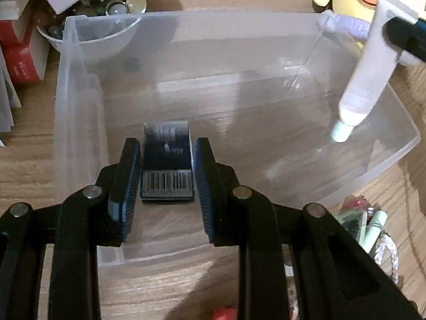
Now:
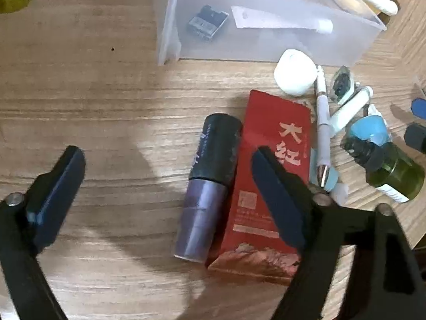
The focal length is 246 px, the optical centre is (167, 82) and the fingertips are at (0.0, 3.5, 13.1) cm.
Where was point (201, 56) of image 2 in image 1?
[155, 252]
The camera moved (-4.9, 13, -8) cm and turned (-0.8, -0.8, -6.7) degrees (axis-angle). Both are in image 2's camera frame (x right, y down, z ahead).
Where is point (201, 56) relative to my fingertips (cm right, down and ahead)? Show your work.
Same point in image 1: (155, 252)
Lens distortion: too large to triangulate
Depth by eye ≈ 20.8 cm
Right of the camera = (x - centre x) × depth / focal length = (201 - 167) × 20.8 / 246 = 2.9 cm
Down from the camera = (y - centre y) × depth / focal length = (56 - 82) × 20.8 / 246 = -2.2 cm
From the fingertips = (right, down, depth) - fingertips = (2.9, -2.2, 20.8) - (0.0, 3.5, 13.1) = (2.9, -5.7, 7.7) cm
Is that point where the fingertips would close? no
